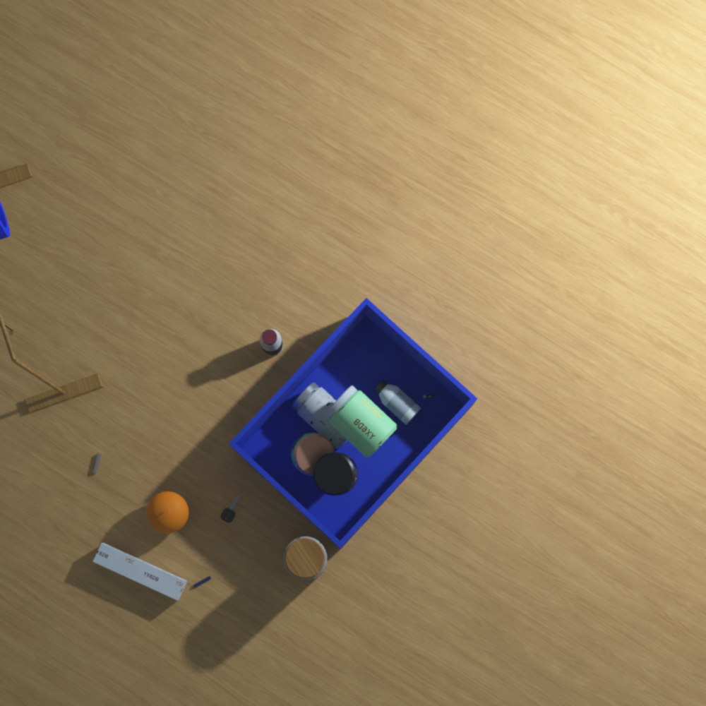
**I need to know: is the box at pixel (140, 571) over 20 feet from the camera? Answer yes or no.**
no

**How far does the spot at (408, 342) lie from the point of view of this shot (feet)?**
9.2 feet

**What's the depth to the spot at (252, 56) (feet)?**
9.9 feet

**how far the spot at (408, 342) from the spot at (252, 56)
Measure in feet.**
2.4 feet

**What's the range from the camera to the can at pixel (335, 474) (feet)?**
9.0 feet

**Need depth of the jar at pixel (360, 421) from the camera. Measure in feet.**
9.0 feet

